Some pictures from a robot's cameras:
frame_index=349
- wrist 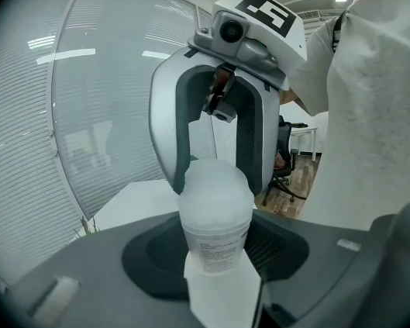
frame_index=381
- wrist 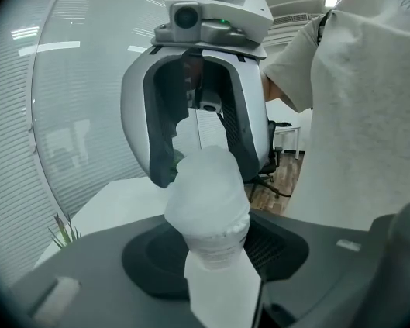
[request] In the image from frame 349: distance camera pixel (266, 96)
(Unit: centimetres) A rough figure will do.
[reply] Approx. 10cm.
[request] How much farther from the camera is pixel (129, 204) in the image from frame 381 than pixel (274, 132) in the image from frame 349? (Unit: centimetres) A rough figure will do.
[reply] 27cm.
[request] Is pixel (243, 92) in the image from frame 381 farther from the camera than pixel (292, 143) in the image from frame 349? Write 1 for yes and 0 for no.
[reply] 0
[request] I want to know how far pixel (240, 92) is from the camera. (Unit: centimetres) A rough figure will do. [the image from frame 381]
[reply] Approx. 8cm.
